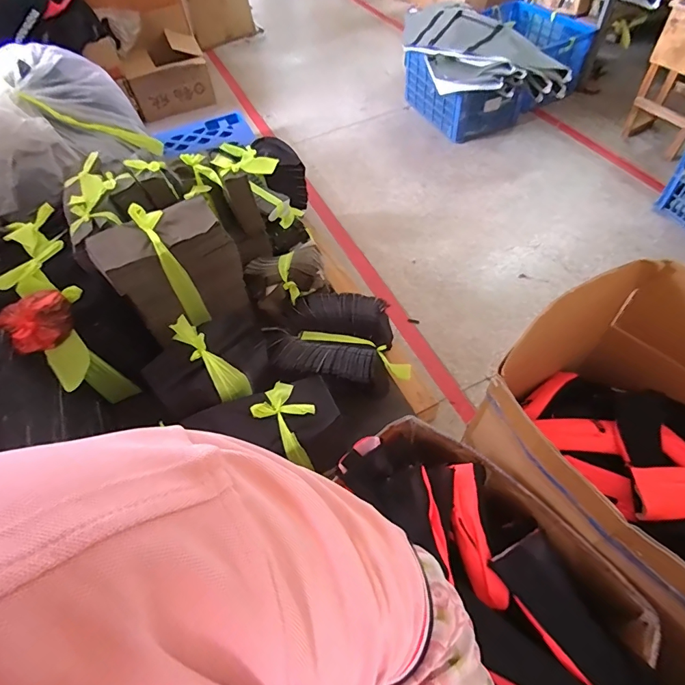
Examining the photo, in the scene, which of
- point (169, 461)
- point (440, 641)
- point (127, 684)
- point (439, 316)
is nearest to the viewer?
point (127, 684)

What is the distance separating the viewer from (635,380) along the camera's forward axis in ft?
3.658

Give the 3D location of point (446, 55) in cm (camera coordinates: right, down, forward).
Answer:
(57.2, -158.9, 230.9)

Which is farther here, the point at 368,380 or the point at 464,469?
the point at 368,380

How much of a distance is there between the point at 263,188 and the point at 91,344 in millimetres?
857

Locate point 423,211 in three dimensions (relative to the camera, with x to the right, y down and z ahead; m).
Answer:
(0.408, -0.659, 2.103)

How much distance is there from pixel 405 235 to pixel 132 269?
1.264 metres

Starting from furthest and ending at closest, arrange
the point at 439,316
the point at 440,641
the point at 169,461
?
the point at 439,316 > the point at 440,641 > the point at 169,461

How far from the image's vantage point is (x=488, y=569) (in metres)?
0.690

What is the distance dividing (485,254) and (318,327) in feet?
3.145

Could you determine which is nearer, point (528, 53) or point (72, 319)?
point (72, 319)

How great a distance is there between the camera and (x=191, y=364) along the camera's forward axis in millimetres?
1149

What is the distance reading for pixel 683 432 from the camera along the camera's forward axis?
1.039 metres

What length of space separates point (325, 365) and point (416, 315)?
0.622 meters

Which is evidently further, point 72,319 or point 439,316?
point 439,316

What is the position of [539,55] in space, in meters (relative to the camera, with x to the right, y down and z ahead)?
(0.995, -1.456, 2.116)

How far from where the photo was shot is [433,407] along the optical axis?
1317 mm

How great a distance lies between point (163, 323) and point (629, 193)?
228.3 centimetres

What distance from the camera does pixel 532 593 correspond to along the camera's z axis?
2.462 ft

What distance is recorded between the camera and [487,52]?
2186 mm

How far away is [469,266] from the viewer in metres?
1.846

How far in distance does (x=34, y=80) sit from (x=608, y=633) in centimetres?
255.6

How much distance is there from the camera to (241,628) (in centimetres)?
12.5
